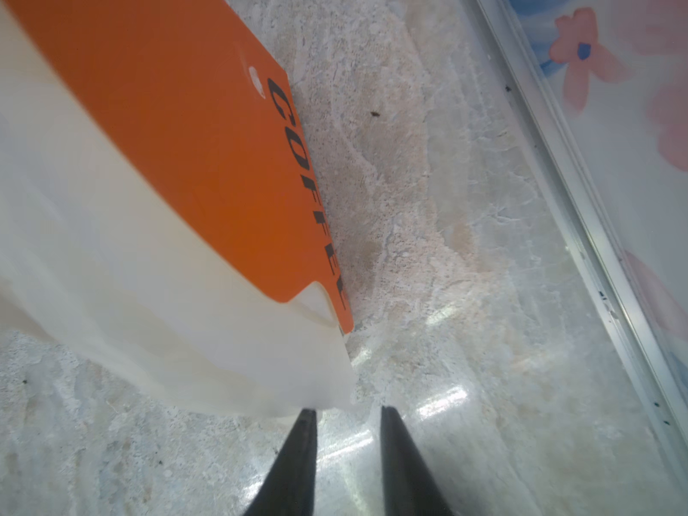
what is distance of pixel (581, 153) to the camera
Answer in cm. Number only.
18.1

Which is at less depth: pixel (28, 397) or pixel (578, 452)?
pixel (578, 452)

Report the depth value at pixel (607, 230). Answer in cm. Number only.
18.5

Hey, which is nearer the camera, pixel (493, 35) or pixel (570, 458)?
pixel (570, 458)

